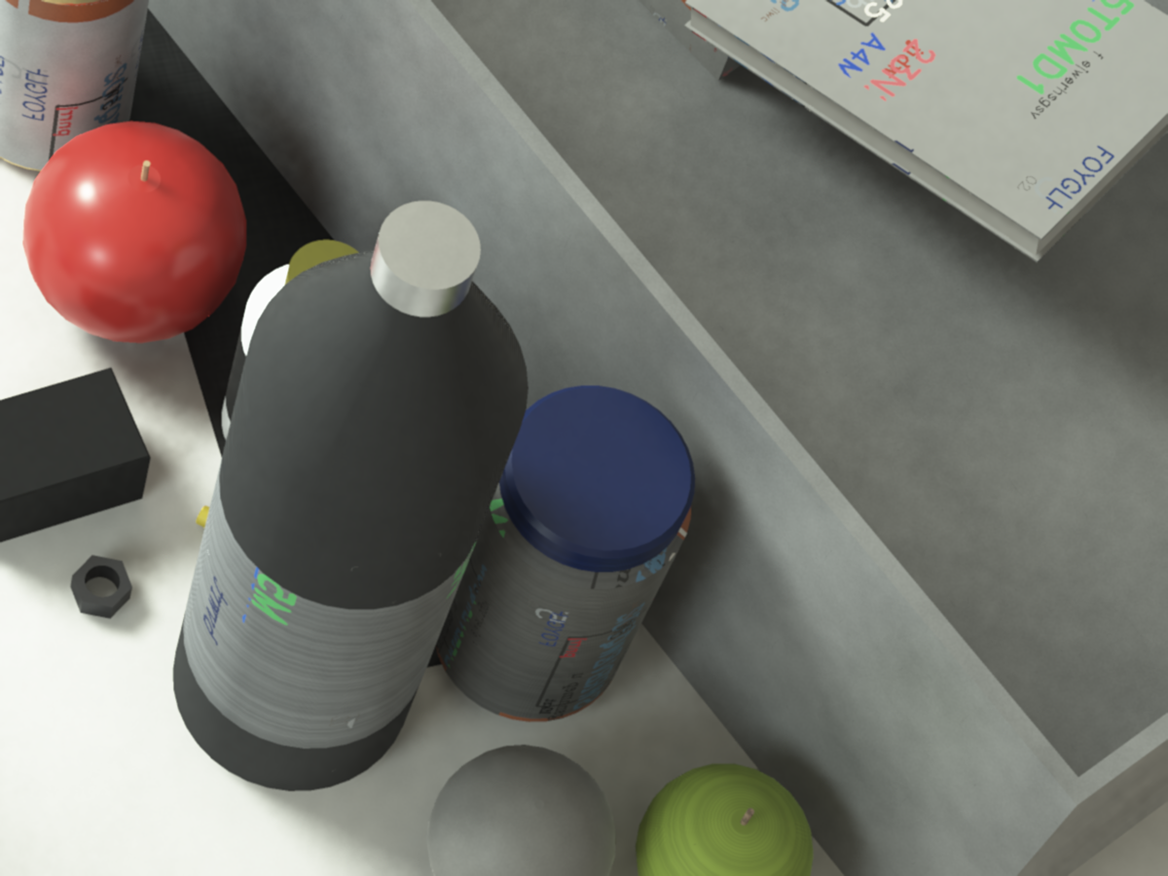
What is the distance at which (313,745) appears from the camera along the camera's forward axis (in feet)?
4.020

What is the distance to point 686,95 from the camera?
1.438m

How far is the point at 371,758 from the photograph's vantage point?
1.262 metres

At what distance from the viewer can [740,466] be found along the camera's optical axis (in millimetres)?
1200

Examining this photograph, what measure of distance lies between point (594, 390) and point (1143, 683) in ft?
0.927

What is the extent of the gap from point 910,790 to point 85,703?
0.979 feet

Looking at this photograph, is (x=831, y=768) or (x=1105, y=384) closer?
(x=831, y=768)

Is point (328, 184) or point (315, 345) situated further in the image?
point (328, 184)

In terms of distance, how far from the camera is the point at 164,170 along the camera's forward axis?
128.4cm

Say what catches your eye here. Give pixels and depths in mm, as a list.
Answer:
- bottle (347, 503): 1065 mm
- nut (105, 571): 1282 mm

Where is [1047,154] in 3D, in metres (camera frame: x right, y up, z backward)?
(0.179, 0.110, -1.350)

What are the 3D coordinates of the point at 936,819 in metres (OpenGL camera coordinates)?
(0.122, -0.132, -1.212)

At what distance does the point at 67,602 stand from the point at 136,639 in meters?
0.029

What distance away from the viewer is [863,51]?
1.379m

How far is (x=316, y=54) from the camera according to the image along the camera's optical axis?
130.6 centimetres

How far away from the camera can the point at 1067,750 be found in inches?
52.38

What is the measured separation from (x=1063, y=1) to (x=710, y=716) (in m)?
0.324

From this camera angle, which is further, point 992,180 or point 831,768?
point 992,180
